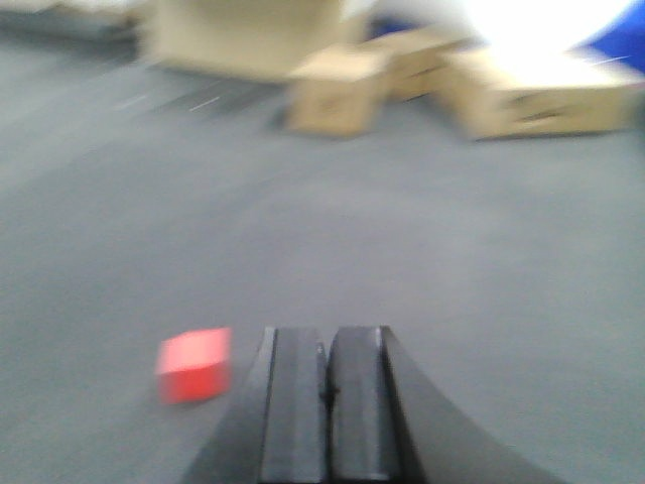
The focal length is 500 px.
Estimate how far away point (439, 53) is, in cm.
95.3
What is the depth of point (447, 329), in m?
0.46
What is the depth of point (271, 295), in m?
0.49
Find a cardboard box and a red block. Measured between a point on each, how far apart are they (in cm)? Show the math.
Cardboard box: pixel (337, 88), depth ≈ 76.7 cm
Red block: pixel (194, 368), depth ≈ 36.7 cm
Gap across the image ≈ 33.7 cm
Depth gap = 76.7 - 36.7 = 40.0 cm
Distance = √(gap across the image² + depth gap²) = √(33.7² + 40.0²) = 52.3 cm
